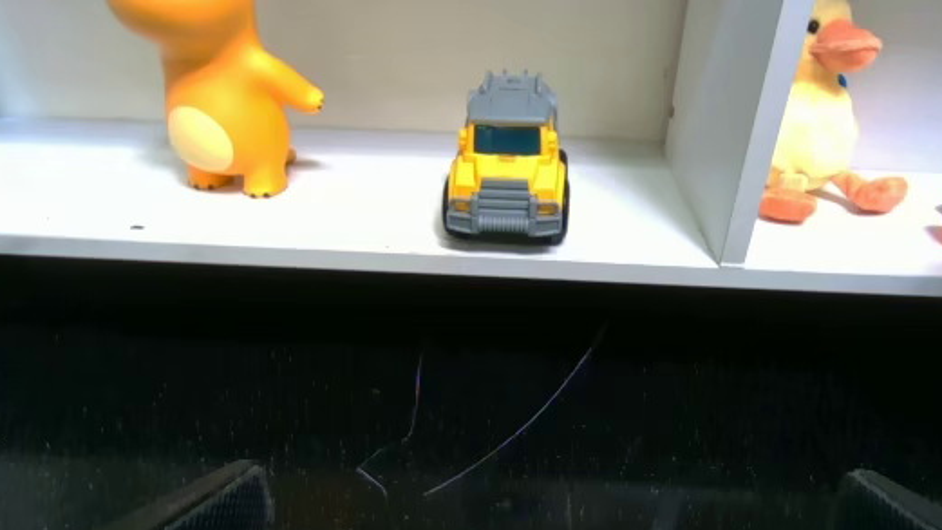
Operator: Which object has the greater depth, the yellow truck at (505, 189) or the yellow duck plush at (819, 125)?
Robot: The yellow duck plush.
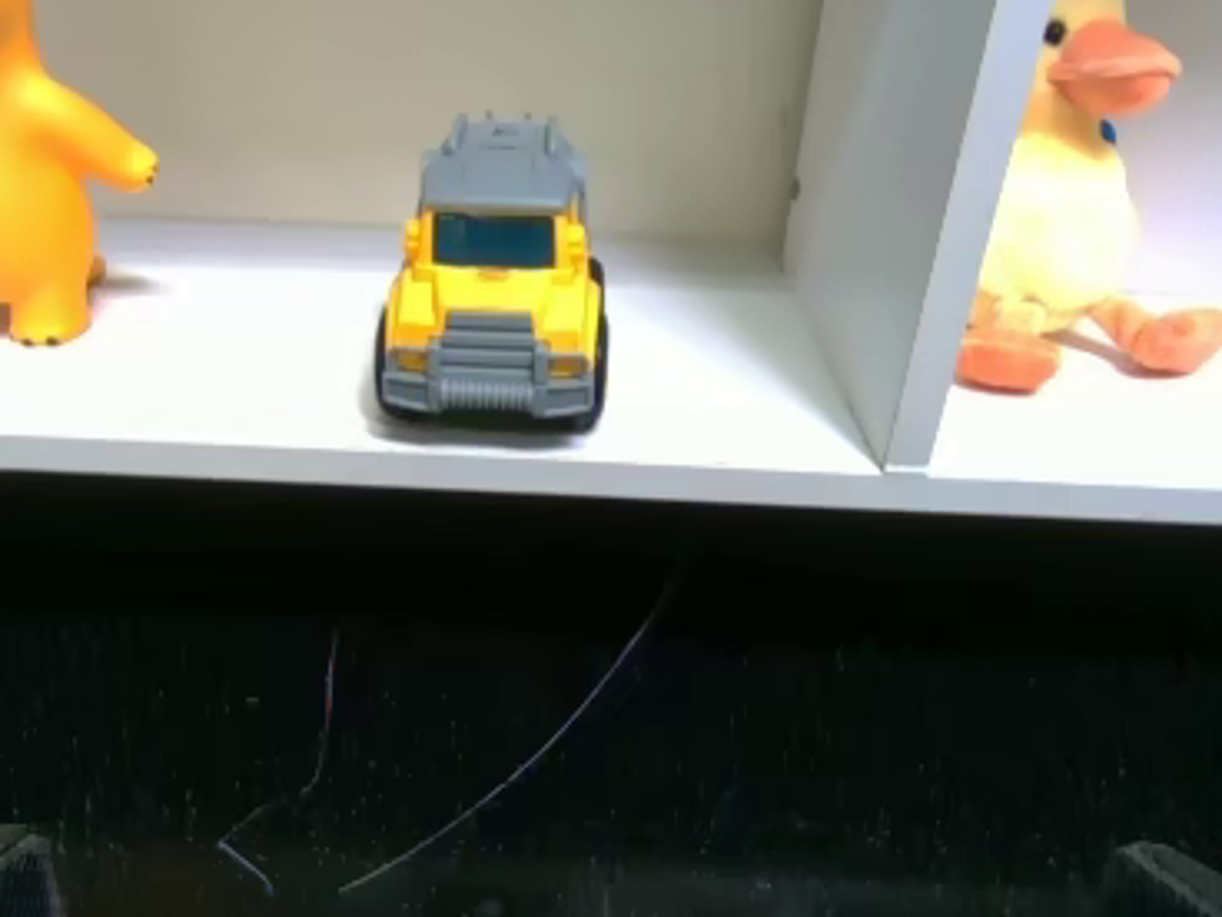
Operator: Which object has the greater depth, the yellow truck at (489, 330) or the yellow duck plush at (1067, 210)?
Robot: The yellow duck plush.
